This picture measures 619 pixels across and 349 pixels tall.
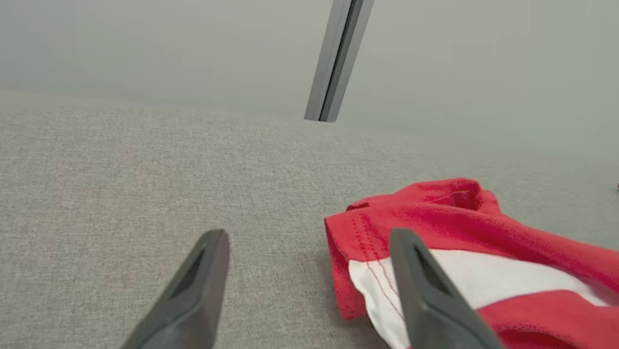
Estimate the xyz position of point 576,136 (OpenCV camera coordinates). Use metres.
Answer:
(0.624, -0.090, 0.933)

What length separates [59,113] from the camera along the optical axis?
0.311 metres

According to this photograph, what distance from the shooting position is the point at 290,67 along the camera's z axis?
0.684m

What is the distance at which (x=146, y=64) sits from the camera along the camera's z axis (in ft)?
2.045

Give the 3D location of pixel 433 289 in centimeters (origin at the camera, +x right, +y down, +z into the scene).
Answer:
(2.5, 2.4, 8.0)

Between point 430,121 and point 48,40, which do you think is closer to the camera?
point 48,40

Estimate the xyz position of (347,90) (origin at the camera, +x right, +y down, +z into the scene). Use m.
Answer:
(0.070, -0.150, 0.746)

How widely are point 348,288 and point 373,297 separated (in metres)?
0.019

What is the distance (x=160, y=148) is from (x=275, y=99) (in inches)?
17.10

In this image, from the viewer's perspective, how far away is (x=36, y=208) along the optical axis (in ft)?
0.677

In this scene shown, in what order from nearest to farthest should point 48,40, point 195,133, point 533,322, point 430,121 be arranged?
point 533,322
point 195,133
point 48,40
point 430,121

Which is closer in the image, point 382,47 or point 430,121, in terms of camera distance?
point 382,47

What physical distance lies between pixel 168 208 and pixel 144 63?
464 mm

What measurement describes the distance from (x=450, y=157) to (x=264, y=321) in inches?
11.42

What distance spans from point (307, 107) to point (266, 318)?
1.915 feet

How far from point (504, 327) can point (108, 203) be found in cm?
20.3

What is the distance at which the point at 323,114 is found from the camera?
765 millimetres

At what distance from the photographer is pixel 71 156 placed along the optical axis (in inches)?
10.07

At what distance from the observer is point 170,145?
0.970ft

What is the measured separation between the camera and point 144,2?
1.895 feet

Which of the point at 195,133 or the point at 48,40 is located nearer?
the point at 195,133

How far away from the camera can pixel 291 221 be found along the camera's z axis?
0.243 m

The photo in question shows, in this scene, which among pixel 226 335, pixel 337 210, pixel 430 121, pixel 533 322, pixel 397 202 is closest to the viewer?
pixel 533 322
